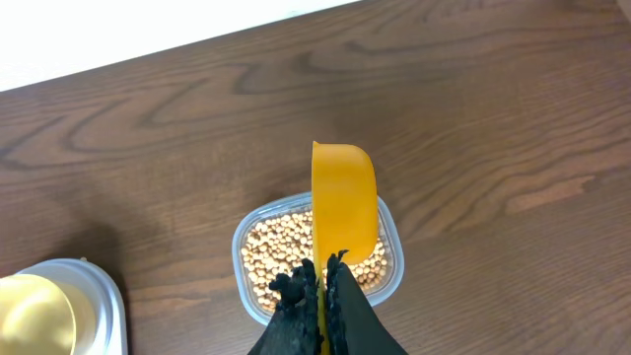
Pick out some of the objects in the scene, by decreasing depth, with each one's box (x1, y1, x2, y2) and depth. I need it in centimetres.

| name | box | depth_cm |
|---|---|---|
| clear plastic container | [17, 258, 128, 355] | 34.1 |
| clear plastic container | [232, 192, 404, 325] | 32.6 |
| yellow cup | [0, 274, 96, 355] | 29.1 |

